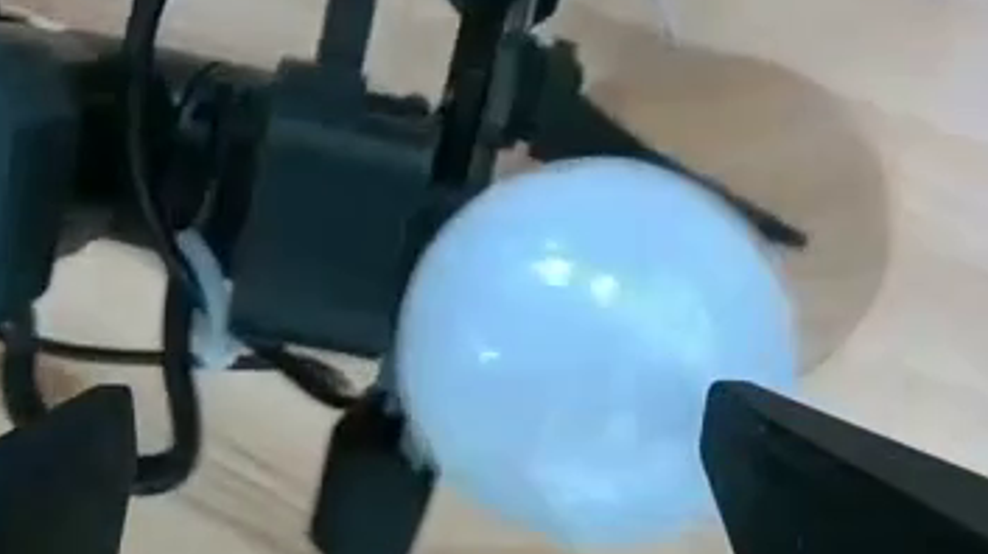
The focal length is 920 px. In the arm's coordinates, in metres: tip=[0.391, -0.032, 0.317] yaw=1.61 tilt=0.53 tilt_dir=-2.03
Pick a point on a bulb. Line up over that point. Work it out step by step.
Bulb: at (594, 353)
Where the gripper would land: (726, 243)
Offset right in the image ≈ 0.011 m (as if seen from straight overhead; perspective puts the point's pixel left of the landing spot)
Offset up in the image ≈ 0.006 m (as if seen from straight overhead; perspective puts the point's pixel below the landing spot)
Image right, in the arm's axes = (cos(yaw), sin(yaw)) = (cos(1.61), sin(1.61)) = (-0.039, 0.999)
Image up, in the arm's axes = (-sin(yaw), cos(yaw)) = (-0.999, -0.039)
Move = offset right * image right + offset up * image up = 0.011 * (-0.039, 0.999) + 0.006 * (-0.999, -0.039) = (-0.006, 0.011) m
Target = tip + move = (0.391, -0.032) + (-0.006, 0.011) = (0.385, -0.021) m
Distance to move = sqrt((-0.006)^2 + 0.011^2) = 0.013 m
Lined up to begin with (within 0.02 m)? 0.013 < 0.02, so yes
